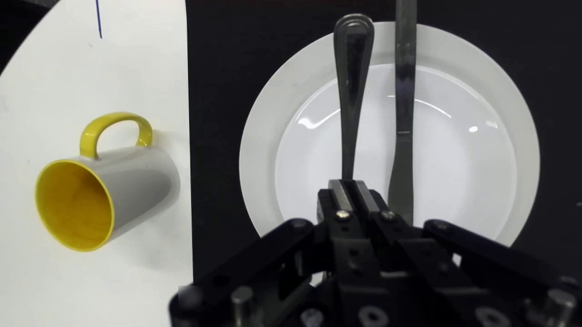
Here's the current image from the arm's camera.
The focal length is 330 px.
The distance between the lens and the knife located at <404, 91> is twenty-six centimetres.
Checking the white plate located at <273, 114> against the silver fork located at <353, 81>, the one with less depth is the silver fork.
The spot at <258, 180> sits thirty-one centimetres from the camera.
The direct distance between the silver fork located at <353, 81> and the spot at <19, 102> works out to forty-two centimetres.
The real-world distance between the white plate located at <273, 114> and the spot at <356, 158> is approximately eight centimetres.
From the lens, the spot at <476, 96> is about twenty-six centimetres away.
